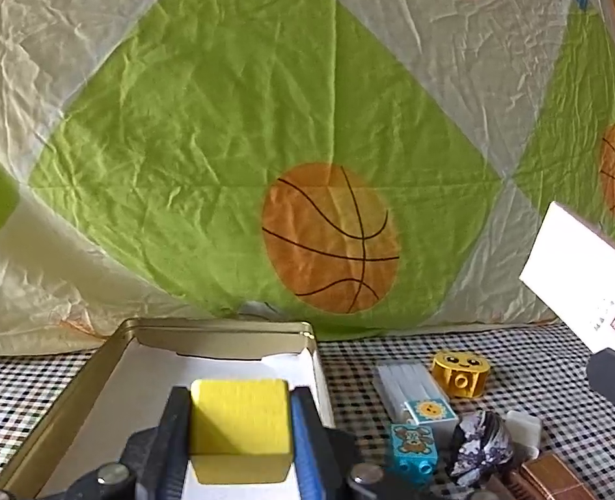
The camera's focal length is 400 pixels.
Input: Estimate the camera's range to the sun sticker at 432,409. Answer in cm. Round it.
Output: 29
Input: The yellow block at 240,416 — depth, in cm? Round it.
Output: 10
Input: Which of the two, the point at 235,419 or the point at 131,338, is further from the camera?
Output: point at 131,338
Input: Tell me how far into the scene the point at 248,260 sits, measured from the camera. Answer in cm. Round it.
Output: 38
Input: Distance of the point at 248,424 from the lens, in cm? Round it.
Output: 10
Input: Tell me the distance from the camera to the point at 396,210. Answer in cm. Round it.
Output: 42
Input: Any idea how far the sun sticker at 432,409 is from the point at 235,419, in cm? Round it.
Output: 24
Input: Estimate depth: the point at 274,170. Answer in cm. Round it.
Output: 37
